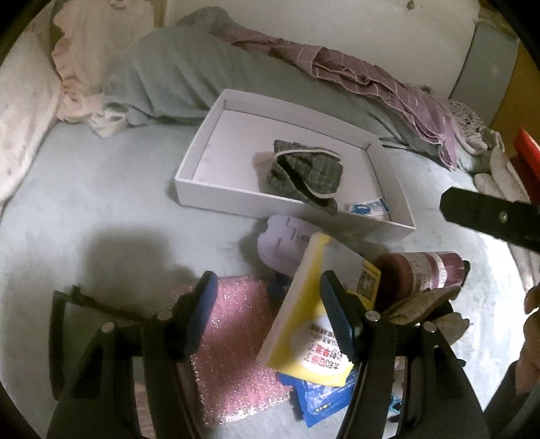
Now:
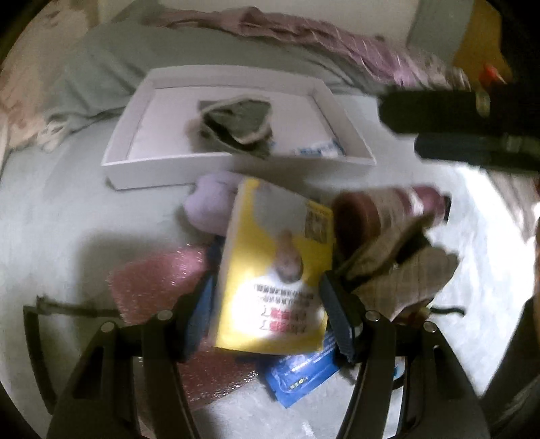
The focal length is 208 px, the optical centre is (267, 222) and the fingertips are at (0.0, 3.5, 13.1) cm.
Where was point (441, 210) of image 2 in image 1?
[460, 276]
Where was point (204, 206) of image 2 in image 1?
[277, 247]
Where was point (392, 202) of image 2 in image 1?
[424, 267]
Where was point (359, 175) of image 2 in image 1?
[400, 238]
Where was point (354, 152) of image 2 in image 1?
[398, 215]
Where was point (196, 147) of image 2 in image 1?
[265, 183]
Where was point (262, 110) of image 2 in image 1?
[339, 171]
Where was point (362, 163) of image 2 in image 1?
[405, 228]
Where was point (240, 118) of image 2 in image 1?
[320, 173]
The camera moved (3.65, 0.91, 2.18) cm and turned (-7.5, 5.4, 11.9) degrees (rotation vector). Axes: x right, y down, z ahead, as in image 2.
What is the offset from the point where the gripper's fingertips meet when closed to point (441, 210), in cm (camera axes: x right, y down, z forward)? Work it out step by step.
Same point in image 1: (460, 276)
Lens distortion: too large to triangulate
Depth by eye: about 16.4 cm
Right of the camera: about 18.7 cm
Down from the camera: about -1.4 cm
Offset = (right, down, depth) - fingertips = (18.7, -1.4, 16.4) - (0.0, 3.5, 13.1) = (18.7, -4.9, 3.3) cm
Is that point where the fingertips would close? no
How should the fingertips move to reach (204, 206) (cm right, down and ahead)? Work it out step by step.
Same point in image 1: (277, 247)
Lens distortion: small
Corrected for the turn = (277, 247) rotated by (7.5, -5.4, -11.9) degrees = (260, 219)
Shift in x = 260 - 204 = 56 px
Pixels from centre = 260 - 267 = -7 px
Depth = (focal length * move right - pixels from centre * move ahead) / shift = (208 * 3.65 - (-7) * 2.18) / 56 = (759.2 - (-15.26)) / 56 = 774.46 / 56 = 13.8 cm
Right of the camera: about -4.4 cm
Down from the camera: about -1.2 cm
Offset = (right, down, depth) - fingertips = (-4.4, -1.2, 13.8) - (0.0, 3.5, 13.1) = (-4.4, -4.7, 0.7) cm
Is that point where the fingertips would close? no
